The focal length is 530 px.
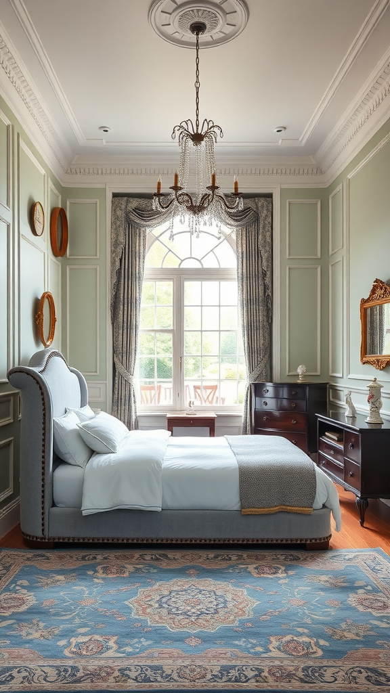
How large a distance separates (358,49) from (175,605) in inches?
153

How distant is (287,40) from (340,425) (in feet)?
9.68

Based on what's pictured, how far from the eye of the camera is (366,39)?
372cm

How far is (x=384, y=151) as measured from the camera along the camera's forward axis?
435 cm

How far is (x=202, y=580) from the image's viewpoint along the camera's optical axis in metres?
2.91

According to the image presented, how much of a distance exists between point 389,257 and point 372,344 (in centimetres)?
78

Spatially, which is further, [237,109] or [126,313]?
[126,313]

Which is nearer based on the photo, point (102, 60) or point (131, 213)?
point (102, 60)

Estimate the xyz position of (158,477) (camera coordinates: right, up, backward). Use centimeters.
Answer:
(-23, -83, -334)

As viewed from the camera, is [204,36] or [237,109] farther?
[237,109]

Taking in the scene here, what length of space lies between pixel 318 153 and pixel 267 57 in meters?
2.00

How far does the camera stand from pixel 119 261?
6062 millimetres

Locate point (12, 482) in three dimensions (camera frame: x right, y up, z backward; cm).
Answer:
(-140, -105, -405)

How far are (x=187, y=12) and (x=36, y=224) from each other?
2.20 m

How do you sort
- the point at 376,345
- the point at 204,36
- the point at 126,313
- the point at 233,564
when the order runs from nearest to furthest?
the point at 233,564 → the point at 204,36 → the point at 376,345 → the point at 126,313

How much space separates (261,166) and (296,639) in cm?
505

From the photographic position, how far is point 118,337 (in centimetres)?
604

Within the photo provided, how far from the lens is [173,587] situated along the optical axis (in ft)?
9.28

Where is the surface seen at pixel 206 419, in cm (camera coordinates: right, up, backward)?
(12, -79, -576)

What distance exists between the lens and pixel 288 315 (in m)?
6.11

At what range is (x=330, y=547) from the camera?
11.4 feet

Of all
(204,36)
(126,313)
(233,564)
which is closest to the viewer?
(233,564)

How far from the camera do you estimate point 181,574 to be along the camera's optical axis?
9.80 ft
